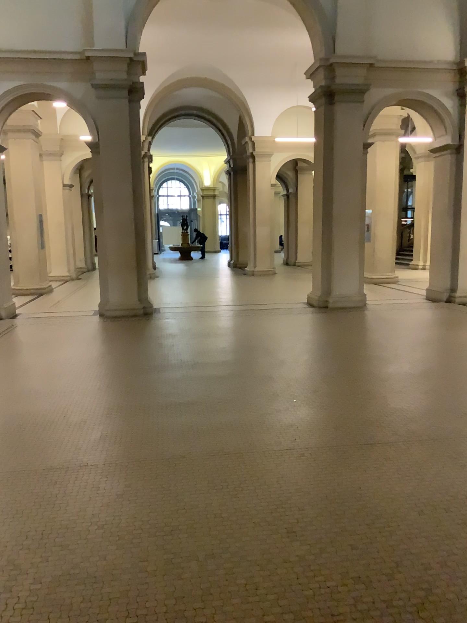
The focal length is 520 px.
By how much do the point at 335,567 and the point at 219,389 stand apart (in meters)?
2.60

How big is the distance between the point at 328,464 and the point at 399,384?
177 cm

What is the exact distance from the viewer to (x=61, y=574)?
2.34 metres

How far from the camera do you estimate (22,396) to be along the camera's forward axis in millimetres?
4738

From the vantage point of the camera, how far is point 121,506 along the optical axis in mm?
2908

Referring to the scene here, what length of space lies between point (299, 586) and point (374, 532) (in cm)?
57

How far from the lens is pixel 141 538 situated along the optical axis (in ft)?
8.57

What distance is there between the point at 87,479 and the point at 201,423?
113cm

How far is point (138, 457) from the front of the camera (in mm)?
3535

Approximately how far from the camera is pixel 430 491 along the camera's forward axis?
9.91ft

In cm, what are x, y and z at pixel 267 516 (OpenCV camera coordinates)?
(19, 115, 281)

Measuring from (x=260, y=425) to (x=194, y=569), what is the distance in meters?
1.77

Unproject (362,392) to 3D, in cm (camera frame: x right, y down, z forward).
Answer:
(119, 80, 474)

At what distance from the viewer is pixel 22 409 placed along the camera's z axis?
14.6 ft

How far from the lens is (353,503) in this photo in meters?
2.91

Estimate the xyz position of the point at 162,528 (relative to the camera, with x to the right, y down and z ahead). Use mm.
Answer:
(-363, 1165, 2693)

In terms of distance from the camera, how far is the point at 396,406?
4383mm
